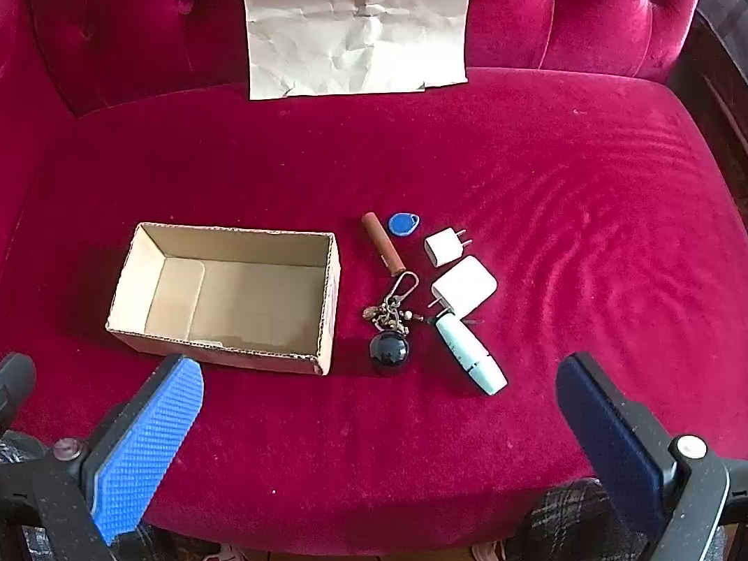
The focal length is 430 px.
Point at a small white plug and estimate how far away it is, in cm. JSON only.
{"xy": [447, 246], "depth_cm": 42.7}
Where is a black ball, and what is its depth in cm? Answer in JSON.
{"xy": [387, 352], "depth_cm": 36.6}
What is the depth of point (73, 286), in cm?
42.1
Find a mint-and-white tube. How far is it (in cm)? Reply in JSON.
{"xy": [470, 354], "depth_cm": 37.4}
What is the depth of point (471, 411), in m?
0.367
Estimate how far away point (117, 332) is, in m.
0.336
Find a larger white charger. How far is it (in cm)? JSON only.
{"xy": [464, 288], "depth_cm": 40.4}
